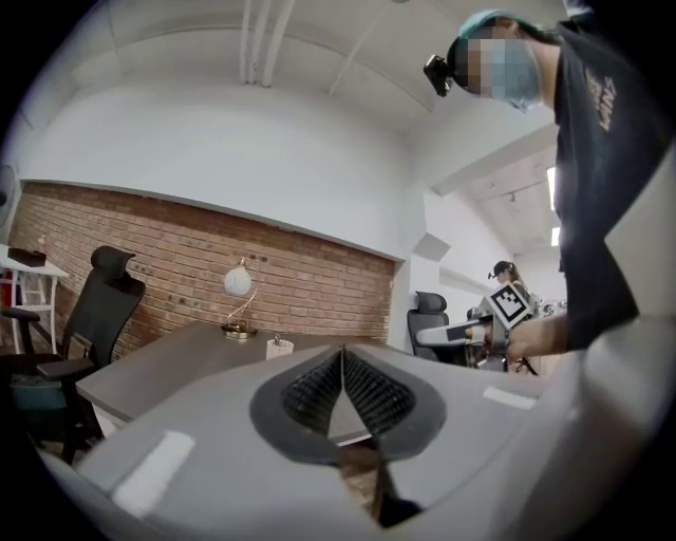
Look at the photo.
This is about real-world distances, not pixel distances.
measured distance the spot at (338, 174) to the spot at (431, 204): 84 cm
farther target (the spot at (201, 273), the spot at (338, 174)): the spot at (338, 174)
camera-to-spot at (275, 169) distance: 91 cm
